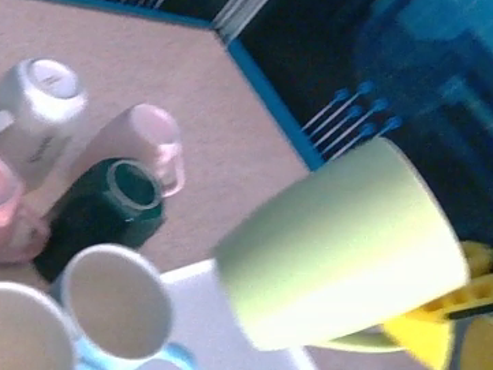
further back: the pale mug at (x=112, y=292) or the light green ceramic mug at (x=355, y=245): the pale mug
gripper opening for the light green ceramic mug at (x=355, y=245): 10.5 centimetres
